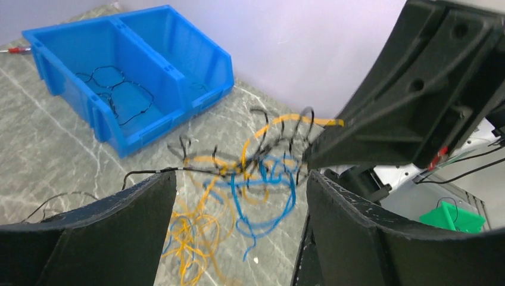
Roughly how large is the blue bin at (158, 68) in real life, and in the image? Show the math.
Actual size ≈ 30.8 cm
Edges: (65, 100), (190, 24)
Size in the image = √((190 - 65)² + (100 - 24)²) = 146 px
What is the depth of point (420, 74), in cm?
15.0
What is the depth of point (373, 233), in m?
0.067
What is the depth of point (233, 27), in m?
0.669
